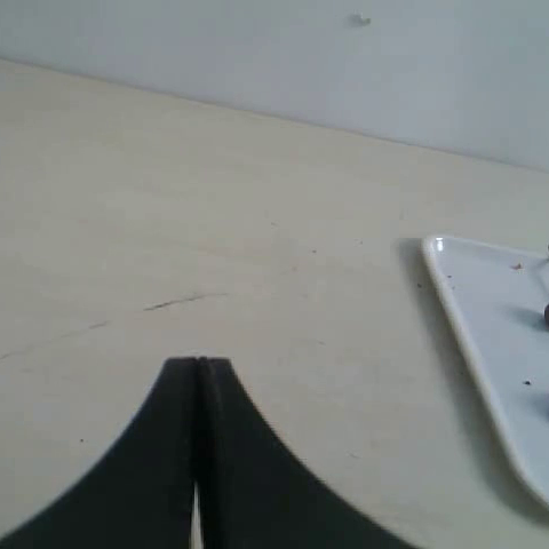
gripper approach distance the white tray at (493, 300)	329 mm
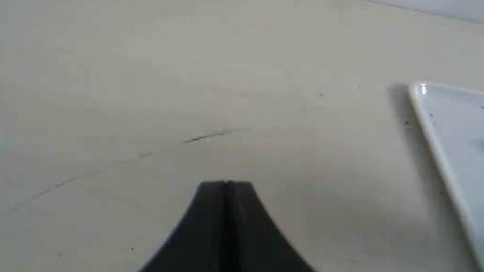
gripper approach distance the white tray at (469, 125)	345 mm
